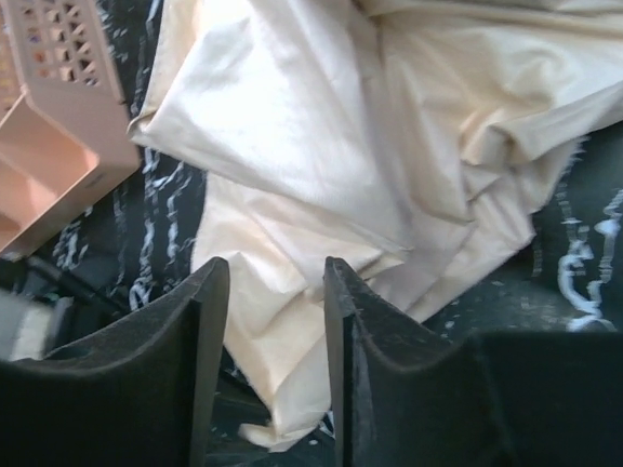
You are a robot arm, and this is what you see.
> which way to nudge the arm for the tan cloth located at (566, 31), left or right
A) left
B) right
B)
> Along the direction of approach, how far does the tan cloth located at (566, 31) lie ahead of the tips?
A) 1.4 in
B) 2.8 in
B)
